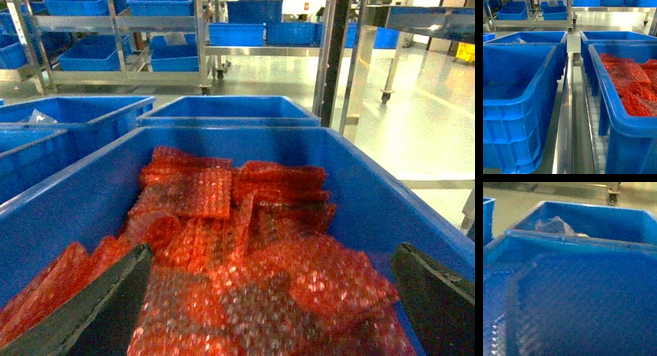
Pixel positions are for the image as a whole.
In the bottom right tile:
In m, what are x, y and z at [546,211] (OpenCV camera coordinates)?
(-0.080, -0.188, 0.985)

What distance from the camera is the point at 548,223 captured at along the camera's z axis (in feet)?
2.597

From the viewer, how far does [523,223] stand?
69.1cm

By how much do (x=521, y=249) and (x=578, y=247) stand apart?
106 millimetres

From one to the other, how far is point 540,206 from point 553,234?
35.0cm

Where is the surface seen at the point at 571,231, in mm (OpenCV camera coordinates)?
(1, -93, 771)

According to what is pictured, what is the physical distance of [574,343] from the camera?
0.073 metres

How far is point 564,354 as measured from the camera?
0.070 m

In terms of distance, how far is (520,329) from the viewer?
7.3cm

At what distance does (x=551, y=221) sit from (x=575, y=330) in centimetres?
73.2

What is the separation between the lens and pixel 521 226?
2.162 feet

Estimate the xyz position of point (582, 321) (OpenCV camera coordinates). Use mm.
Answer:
(3, 14, 79)

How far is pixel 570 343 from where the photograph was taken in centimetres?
7.2

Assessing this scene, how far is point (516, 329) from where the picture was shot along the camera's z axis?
0.240 feet

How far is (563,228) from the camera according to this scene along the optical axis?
76.8cm
